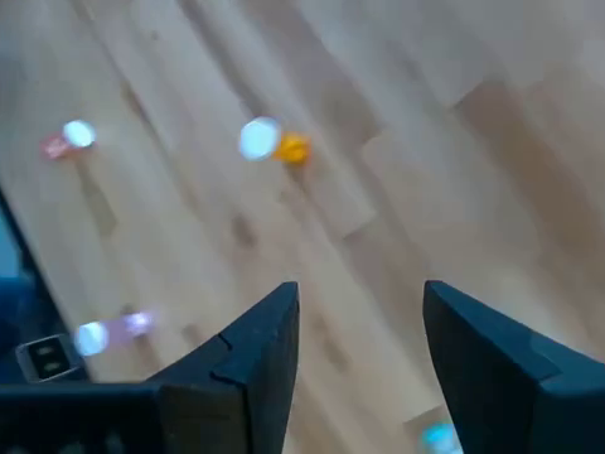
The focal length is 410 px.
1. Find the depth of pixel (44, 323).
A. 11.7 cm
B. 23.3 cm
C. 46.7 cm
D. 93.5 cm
C
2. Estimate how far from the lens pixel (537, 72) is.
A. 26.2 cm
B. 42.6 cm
A
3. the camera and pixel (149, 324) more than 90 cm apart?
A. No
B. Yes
A
